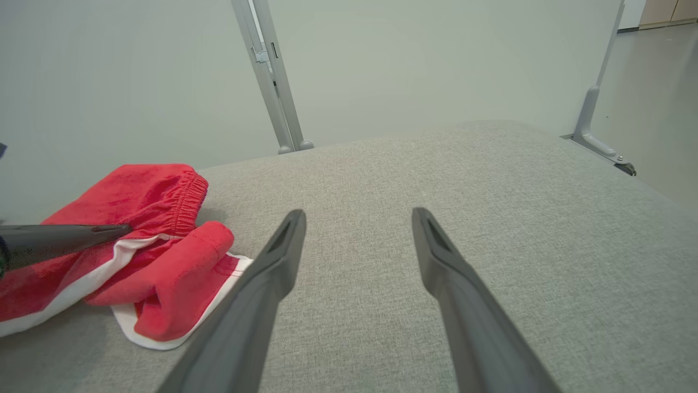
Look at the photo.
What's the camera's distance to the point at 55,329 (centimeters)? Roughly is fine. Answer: 23
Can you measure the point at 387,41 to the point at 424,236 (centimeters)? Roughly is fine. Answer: 68
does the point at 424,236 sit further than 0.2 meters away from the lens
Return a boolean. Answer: False
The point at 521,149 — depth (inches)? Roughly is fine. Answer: 14
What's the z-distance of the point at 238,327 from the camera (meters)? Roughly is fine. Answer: 0.06
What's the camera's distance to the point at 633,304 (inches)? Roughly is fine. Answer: 7
